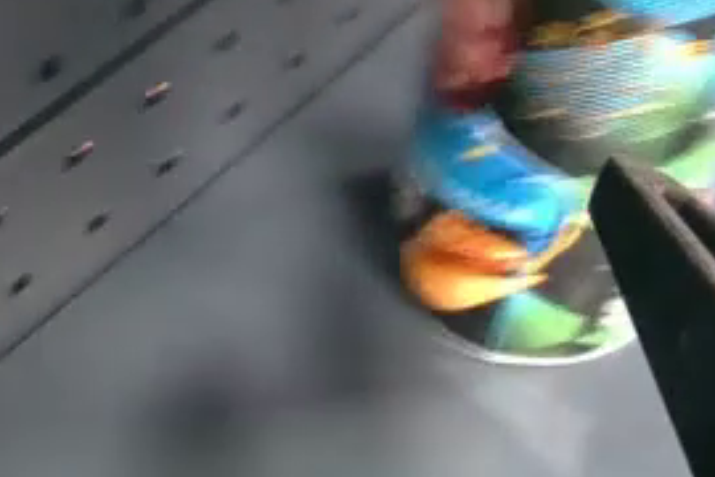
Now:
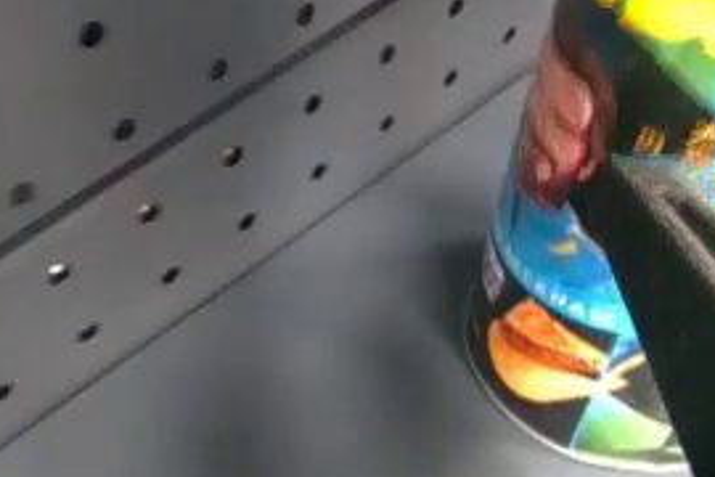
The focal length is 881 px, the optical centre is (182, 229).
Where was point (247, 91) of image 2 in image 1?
[166, 27]
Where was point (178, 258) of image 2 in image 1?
[107, 203]
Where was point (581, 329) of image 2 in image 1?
[497, 230]
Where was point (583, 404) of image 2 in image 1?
[503, 304]
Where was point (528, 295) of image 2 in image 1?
[443, 206]
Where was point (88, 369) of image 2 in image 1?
[22, 323]
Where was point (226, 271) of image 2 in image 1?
[152, 215]
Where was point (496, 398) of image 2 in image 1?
[421, 313]
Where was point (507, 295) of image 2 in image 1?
[422, 210]
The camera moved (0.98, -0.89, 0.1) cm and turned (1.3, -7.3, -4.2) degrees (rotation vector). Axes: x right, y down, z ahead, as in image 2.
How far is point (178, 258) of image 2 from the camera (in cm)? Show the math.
Same point in image 1: (107, 203)
Lens distortion: small
Corrected for the turn = (107, 203) rotated by (-1.3, 7.3, 4.2) degrees = (221, 222)
Parallax in x = 221 - 178 = 43 px
Pixels from centre = 221 - 182 = 39 px
Depth = (focal length * move right - pixels from centre * move ahead) / parallax = (881 * 0.98 - 39 * 0.1) / 43 = (863.38 - 3.9) / 43 = 859.48 / 43 = 20.0 cm
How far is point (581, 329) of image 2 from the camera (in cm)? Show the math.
Same point in image 1: (497, 230)
Lens distortion: small
Corrected for the turn = (497, 230) rotated by (-1.3, 7.3, 4.2) degrees = (629, 279)
Parallax in y = 279 - 329 = -50 px
Pixels from centre = 279 - 229 = 50 px
Depth = (focal length * move down - pixels from centre * move ahead) / parallax = (881 * (-0.89) - 50 * 0.1) / (-50) = (-784.09 - 5) / (-50) = -789.09 / (-50) = 15.8 cm
